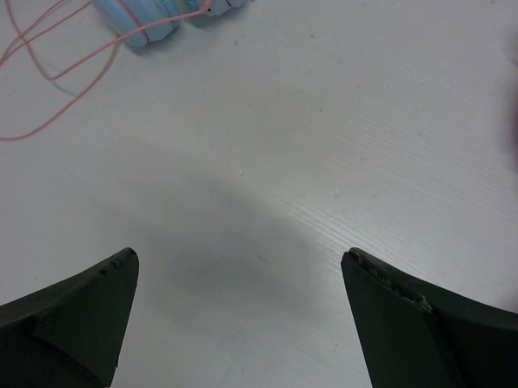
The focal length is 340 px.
How far must the end effector move forward until its tips are level with the blue ear cup at pixel [151, 6]?
=> 8.8 inches
Does the ray from the fingers go within 2 inches of the blue ear cup at pixel [151, 6]?
=> no
